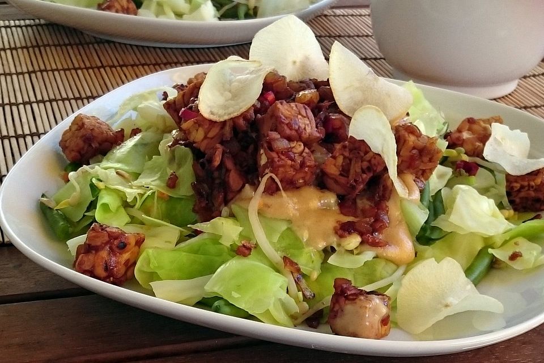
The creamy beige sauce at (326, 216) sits 15.2 in from the camera.
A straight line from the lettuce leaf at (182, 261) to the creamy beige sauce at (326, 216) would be 2.7 in long.
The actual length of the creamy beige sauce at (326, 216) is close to 3.2 in.
